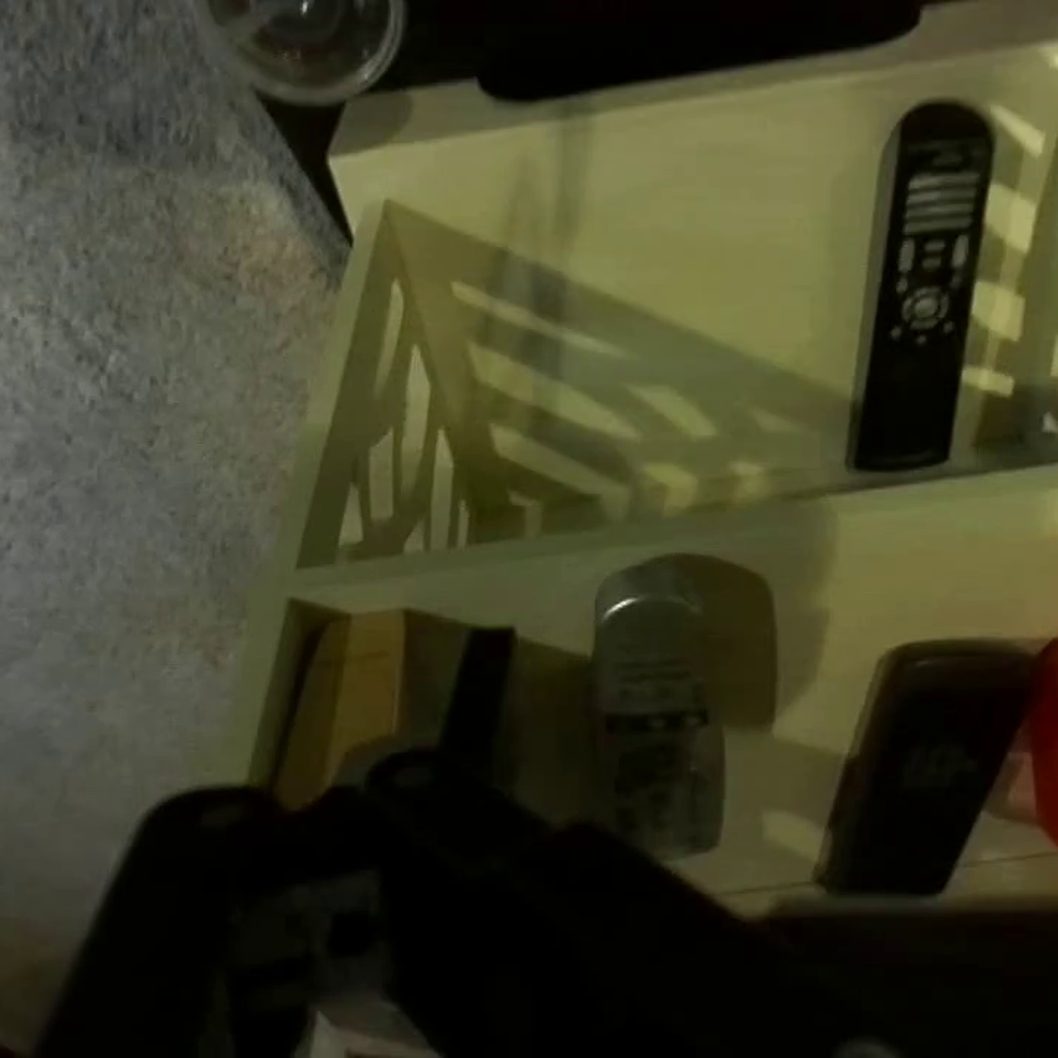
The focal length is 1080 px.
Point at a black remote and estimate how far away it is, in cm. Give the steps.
Location: (900, 431)
Edge pixels: (879, 283), (971, 295)
Size in pixels = sqrt((971 - 879)^2 + (295 - 283)^2) = 93 px
True size ≈ 5.4 cm
Depth = focal length * true size / size in pixels = 1080 * 5.4 / 93 = 62.7 cm
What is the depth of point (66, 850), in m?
1.916
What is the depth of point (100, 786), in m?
1.804
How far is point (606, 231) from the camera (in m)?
0.609
